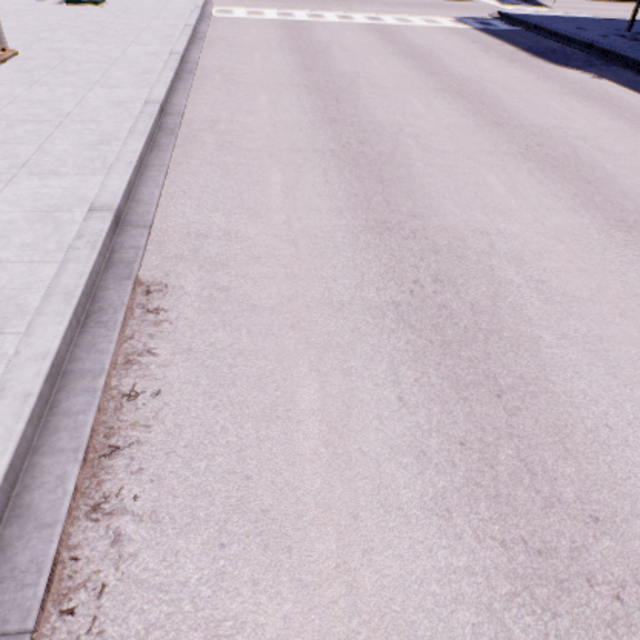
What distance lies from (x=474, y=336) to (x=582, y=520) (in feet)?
7.04

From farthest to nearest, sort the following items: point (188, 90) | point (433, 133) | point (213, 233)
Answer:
point (188, 90) → point (433, 133) → point (213, 233)

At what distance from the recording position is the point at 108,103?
1022 centimetres

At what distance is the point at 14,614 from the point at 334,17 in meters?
26.8

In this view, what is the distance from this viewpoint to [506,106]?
42.1ft

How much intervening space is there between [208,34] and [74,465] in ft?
62.7

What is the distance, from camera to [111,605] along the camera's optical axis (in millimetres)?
2845

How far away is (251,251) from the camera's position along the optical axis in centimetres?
635

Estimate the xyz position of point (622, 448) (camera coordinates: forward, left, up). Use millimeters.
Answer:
(4056, -2531, -1088)

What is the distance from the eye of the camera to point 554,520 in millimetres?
3471

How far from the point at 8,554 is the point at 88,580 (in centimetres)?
54

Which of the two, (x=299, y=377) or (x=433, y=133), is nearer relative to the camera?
(x=299, y=377)

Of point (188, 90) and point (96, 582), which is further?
point (188, 90)

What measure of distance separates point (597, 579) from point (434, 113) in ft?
36.3

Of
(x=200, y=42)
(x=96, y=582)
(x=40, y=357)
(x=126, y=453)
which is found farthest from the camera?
(x=200, y=42)

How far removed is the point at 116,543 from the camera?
3.16m

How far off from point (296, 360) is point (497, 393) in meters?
1.90

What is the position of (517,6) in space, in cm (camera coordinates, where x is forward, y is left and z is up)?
(3292, -1254, 1968)

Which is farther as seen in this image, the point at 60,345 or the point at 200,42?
the point at 200,42

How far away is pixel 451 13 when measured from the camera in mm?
28273

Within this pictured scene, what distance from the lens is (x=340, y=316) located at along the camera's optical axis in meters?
5.34

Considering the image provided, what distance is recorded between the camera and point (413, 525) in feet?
11.1

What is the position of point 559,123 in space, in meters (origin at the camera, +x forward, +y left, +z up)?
(11.85, -5.56, 4.50)
